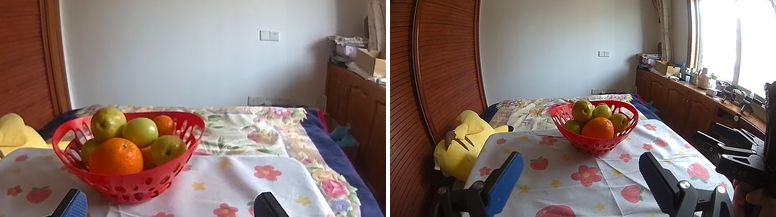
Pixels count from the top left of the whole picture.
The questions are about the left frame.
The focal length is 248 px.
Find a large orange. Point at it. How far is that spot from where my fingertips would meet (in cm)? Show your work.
Where the fingertips would meet: at (172, 193), depth ≈ 12.9 cm
Large orange: at (116, 156), depth ≈ 31.7 cm
Forward = object depth − fingertip depth = 31.7 − 12.9 = 18.8 cm
Right of the fingertips ≈ -7.2 cm
Down from the fingertips ≈ 0.5 cm
Straight-line distance = √(forward² + right² + down²) = √(18.8² + (-7.2)² + 0.5²) = 20.1 cm
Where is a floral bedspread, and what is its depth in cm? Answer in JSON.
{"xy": [257, 125], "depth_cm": 125.4}
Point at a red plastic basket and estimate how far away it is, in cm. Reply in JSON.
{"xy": [133, 189], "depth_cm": 31.8}
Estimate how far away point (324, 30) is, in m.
1.750
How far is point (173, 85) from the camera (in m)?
2.231
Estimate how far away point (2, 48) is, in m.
0.897
